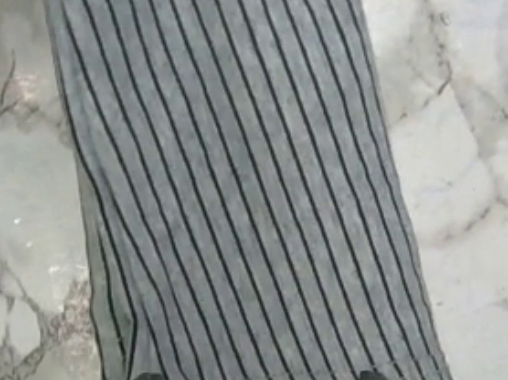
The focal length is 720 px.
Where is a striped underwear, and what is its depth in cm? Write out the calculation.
Location: (258, 280)
Endpoints: (85, 202), (383, 130)
Size in the image = sqrt((383 - 85)^2 + (202 - 130)^2) = 307 px
True size ≈ 9.5 cm
Distance from the camera = focal length * true size / size in the image = 720 * 9.5 / 307 = 22.3 cm
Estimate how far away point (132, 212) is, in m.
0.22
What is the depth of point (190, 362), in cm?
23.2
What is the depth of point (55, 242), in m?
0.22
